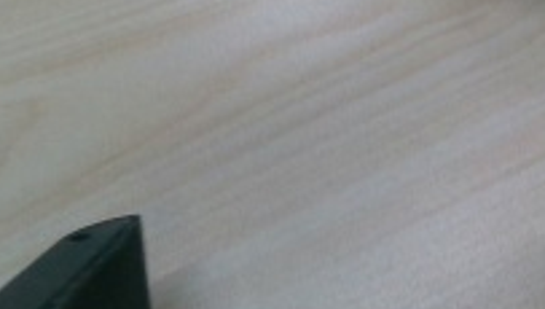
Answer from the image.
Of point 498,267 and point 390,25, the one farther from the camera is point 390,25.
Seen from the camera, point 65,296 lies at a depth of 7.1 cm.
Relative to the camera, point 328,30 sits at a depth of 14.6 cm.
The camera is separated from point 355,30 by 14.5 cm.
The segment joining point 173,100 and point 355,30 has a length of 4.7 cm.
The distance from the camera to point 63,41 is 14.9 cm.
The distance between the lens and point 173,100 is 13.7 cm.
